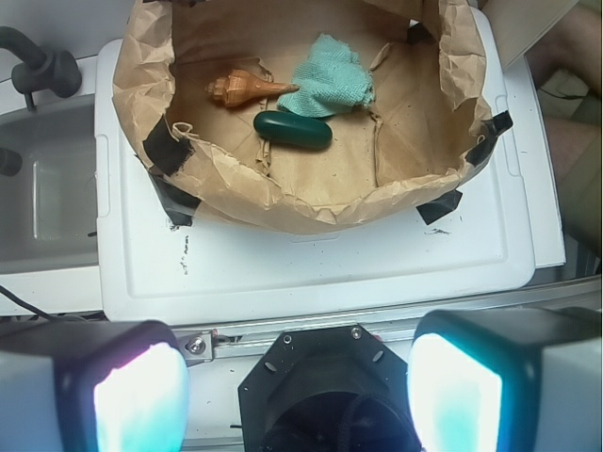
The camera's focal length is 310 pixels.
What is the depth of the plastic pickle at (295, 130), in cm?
28.3
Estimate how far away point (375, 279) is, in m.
0.283
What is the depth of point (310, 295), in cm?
28.4
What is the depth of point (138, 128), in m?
0.185
